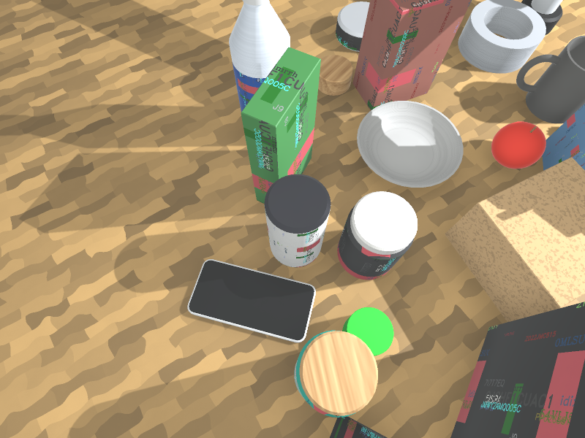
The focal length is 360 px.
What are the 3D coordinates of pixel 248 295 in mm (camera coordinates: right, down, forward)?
(-53, 91, 430)

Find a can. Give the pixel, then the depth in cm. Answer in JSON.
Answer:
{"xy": [297, 218], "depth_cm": 34.7}

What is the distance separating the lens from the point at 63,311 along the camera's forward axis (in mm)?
429

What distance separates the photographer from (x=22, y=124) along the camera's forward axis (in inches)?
21.29

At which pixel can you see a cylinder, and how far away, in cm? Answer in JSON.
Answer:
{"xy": [335, 74], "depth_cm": 54.6}

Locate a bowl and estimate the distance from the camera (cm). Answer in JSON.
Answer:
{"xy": [409, 144], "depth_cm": 52.7}

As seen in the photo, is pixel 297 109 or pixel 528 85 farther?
pixel 528 85

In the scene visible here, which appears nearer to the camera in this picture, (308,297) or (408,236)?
(408,236)

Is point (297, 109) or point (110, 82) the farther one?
point (110, 82)

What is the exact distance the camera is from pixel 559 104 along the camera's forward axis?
0.518m

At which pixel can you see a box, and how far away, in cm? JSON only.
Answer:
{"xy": [282, 120], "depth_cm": 33.2}

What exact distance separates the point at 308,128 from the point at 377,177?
0.444 feet

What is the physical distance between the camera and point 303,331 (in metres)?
0.414

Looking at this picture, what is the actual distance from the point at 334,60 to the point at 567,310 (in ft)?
1.456

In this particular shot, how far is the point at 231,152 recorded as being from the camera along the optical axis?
523 mm

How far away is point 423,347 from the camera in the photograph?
41.5 centimetres

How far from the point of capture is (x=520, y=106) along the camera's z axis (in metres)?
0.562

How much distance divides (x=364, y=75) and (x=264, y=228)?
273mm

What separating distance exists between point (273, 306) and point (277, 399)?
0.324 feet

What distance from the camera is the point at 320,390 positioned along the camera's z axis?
26.4 cm

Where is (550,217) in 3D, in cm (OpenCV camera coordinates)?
(27.3, -0.2, 38.2)
